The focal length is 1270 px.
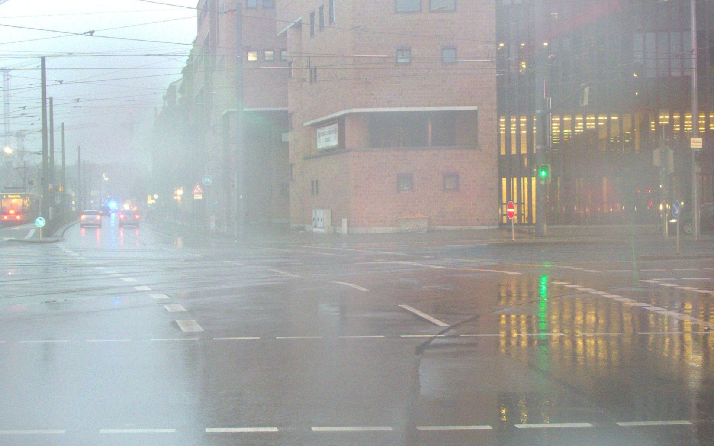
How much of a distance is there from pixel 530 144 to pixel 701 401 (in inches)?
1054

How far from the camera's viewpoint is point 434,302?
6695 cm

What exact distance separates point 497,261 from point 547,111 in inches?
1093

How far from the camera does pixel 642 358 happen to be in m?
42.6

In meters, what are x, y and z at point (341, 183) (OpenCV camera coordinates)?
(-0.73, -1.99, 72.03)

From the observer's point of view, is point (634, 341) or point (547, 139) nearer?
point (634, 341)

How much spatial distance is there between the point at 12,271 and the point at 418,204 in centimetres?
2135

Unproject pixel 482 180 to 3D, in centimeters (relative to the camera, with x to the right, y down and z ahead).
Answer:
(669, -199, 6675)

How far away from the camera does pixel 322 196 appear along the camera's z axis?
253 ft

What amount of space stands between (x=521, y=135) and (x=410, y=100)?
241 inches

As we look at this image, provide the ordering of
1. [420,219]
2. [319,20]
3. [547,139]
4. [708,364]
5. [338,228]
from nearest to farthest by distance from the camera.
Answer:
[708,364] < [547,139] < [420,219] < [338,228] < [319,20]

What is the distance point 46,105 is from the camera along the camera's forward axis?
5718 centimetres

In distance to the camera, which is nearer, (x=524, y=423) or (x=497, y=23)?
(x=524, y=423)

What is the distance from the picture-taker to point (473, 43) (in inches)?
2627

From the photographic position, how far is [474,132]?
68887 mm

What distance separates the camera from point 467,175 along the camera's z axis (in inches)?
2634

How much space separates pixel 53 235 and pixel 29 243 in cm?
111

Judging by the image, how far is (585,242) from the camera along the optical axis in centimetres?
4196

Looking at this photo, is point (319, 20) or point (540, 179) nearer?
point (540, 179)

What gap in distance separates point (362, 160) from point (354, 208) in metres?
3.38

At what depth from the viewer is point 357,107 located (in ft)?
221

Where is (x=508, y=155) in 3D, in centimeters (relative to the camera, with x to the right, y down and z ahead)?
(808, -327, 6675)

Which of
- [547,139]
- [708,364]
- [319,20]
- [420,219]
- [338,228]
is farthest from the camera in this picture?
[319,20]
